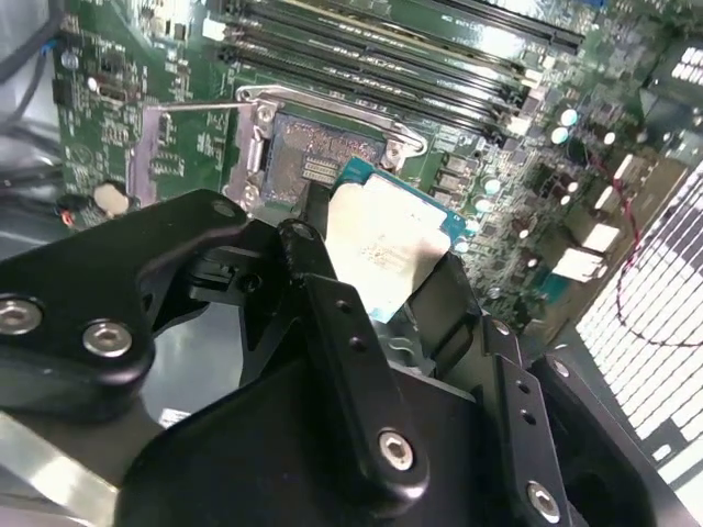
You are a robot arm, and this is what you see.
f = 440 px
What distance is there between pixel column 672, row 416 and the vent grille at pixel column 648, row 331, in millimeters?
39 mm.
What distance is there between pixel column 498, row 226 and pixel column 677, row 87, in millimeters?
105 mm.
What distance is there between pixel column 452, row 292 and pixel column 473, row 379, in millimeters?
38 mm.
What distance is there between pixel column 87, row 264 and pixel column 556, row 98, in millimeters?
224 mm.
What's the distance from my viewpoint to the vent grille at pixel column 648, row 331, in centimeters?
19.8 cm.
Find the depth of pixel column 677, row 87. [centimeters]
19.4 cm.
